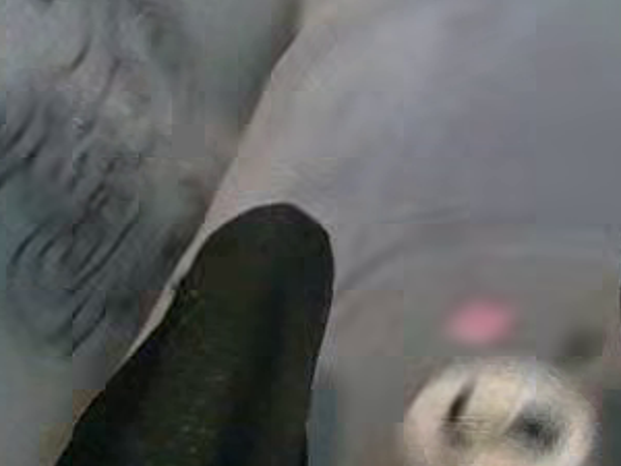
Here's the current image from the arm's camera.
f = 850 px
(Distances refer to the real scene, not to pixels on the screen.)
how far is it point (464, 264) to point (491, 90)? I'd say 71 mm.
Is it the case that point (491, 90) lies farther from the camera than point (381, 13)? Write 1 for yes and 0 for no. 0
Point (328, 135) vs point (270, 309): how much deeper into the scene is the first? 133 mm.
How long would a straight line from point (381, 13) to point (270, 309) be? 199 mm or so.
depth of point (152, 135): Estimated at 228 mm.
